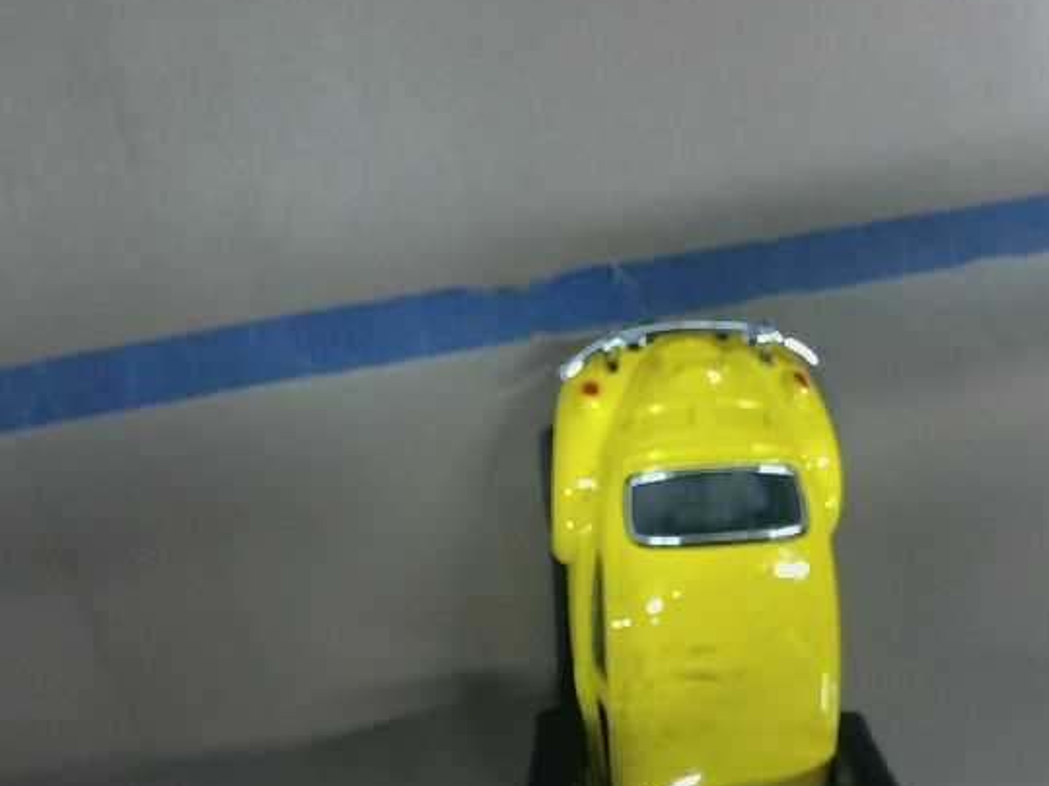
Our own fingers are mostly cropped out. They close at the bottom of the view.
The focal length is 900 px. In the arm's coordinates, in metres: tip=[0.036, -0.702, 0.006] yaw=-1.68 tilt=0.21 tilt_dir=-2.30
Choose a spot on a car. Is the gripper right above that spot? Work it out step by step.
Car: pixel (697, 477)
Spot straight below the gripper: (698, 766)
Error right in the picture ≈ -0.003 m
Error up in the picture ≈ 0.058 m
Picture right, in the arm's axes = (cos(yaw), sin(yaw)) = (cos(-1.68), sin(-1.68)) = (-0.109, -0.994)
Picture up, in the arm's axes = (-sin(yaw), cos(yaw)) = (0.994, -0.109)
Move = error right × picture right + error up × picture up = -0.003 × (-0.109, -0.994) + 0.058 × (0.994, -0.109) = (0.058, -0.003) m
New position = tip + move = (0.036, -0.702) + (0.058, -0.003) = (0.094, -0.705) m
Distance to move = √(0.058² + (-0.003)²) = 0.058 m
Lined up (within 0.02 m)? 0.058 ≥ 0.02, so no
